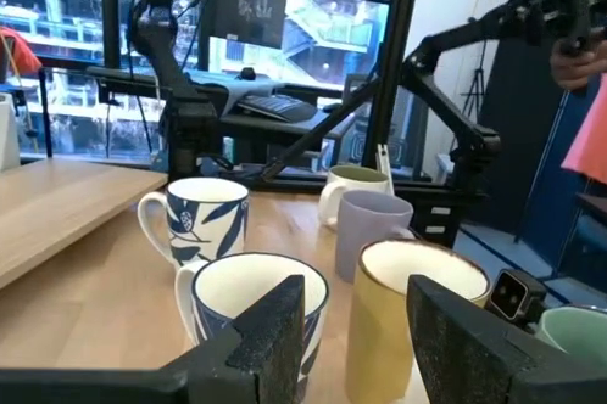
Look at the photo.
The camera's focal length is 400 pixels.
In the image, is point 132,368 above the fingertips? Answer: no
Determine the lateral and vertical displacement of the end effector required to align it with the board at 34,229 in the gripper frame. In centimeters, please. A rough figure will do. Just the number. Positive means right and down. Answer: -30, 9
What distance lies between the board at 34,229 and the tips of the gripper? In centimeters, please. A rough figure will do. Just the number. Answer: 42
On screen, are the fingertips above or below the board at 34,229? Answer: below
